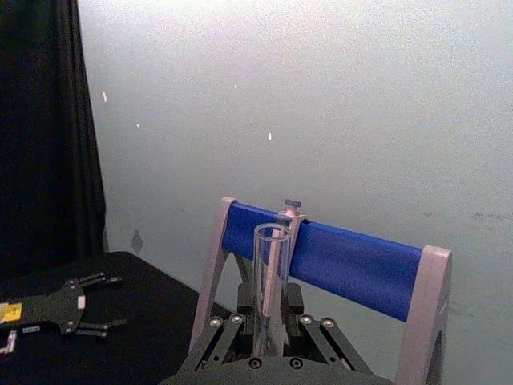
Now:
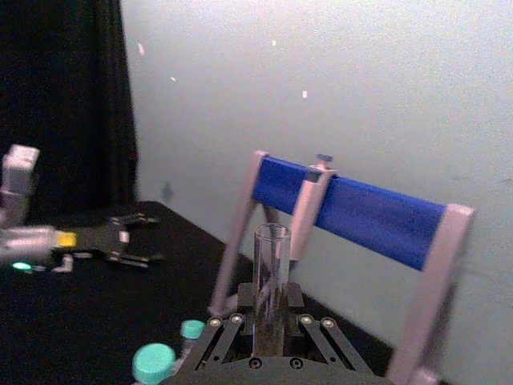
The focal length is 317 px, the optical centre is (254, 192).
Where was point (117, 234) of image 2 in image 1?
[73, 300]
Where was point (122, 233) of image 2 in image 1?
[79, 298]
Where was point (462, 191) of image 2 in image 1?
[435, 228]
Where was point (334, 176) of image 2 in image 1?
[305, 221]
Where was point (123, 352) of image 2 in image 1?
out of view
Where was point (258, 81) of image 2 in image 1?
[223, 125]
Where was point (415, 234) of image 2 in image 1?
[394, 280]
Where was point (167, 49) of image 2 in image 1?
[131, 97]
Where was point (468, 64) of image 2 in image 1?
[425, 103]
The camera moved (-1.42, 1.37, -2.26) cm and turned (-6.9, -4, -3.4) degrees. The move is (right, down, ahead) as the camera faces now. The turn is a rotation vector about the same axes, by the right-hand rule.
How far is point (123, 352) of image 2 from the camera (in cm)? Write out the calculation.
Same point in image 1: out of view, so can't triangulate
Depth by eye ≈ 44.0 cm
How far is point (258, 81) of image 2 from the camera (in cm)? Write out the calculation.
Same point in image 1: (223, 125)
Lens distortion: small
Corrected for the turn = (223, 125) rotated by (6.9, 4, 3.4) degrees = (250, 83)
Parallax in x = 250 − 258 = -8 px, too small to triangulate
Depth by eye ≈ 60.0 cm
